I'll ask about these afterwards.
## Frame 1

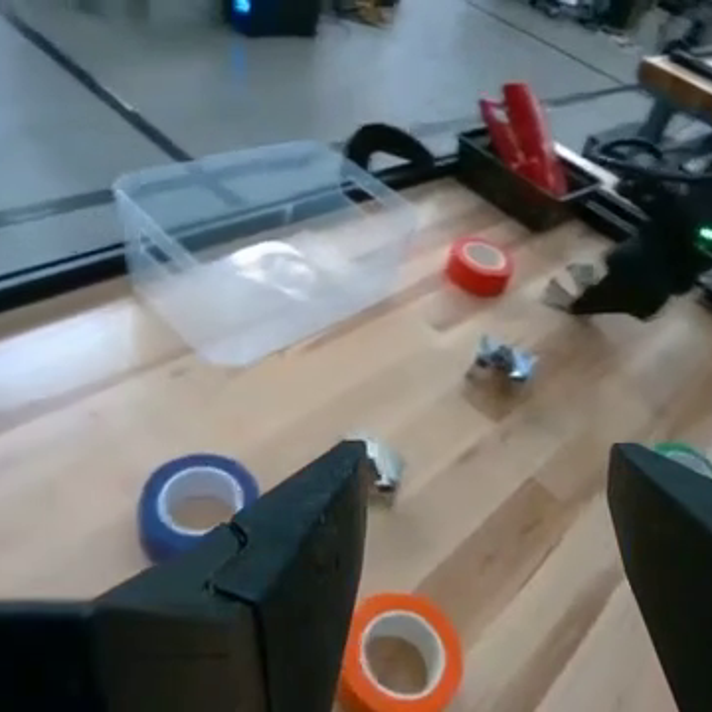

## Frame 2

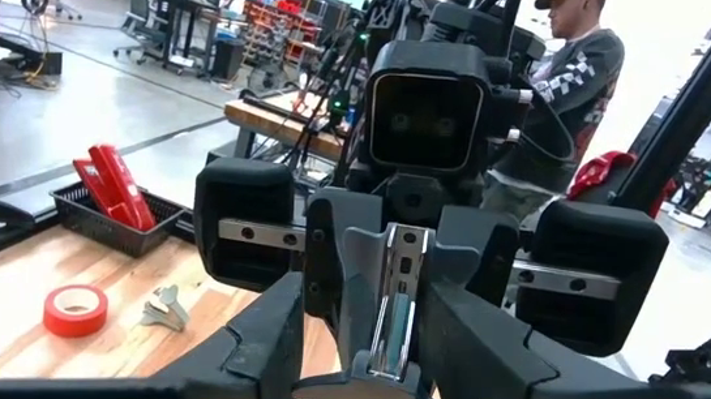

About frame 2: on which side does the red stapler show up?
left

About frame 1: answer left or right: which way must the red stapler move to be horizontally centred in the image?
left

